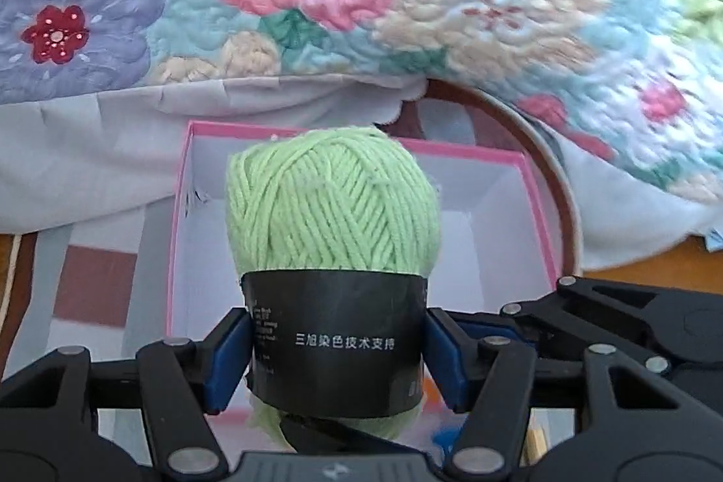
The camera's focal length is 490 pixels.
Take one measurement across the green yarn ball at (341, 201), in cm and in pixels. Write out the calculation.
Physical span: about 7.3 cm
Edges: (226, 201), (438, 202)
Apparent span = sqrt((438 - 226)^2 + (202 - 201)^2) = 212 px
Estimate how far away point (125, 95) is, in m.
0.331
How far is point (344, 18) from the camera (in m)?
0.328
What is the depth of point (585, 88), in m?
0.323
